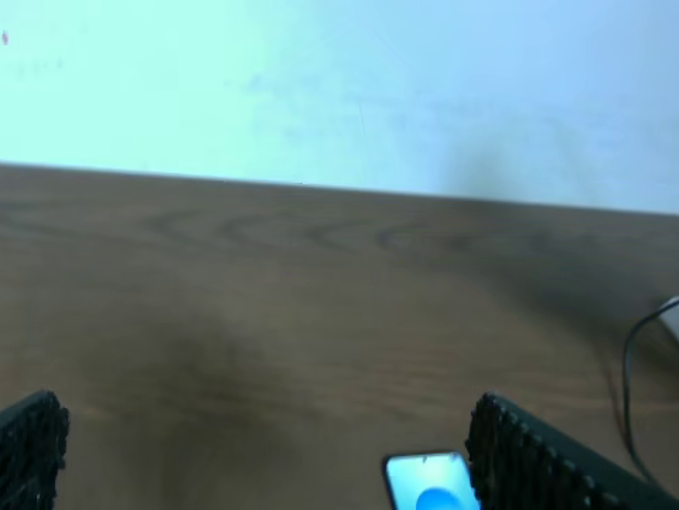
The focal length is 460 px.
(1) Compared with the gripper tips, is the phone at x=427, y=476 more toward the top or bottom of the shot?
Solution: Bottom
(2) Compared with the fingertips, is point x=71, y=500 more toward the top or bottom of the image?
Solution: Bottom
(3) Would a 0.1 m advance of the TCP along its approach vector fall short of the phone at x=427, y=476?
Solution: Yes
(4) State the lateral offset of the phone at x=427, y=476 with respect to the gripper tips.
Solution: 133 mm to the right
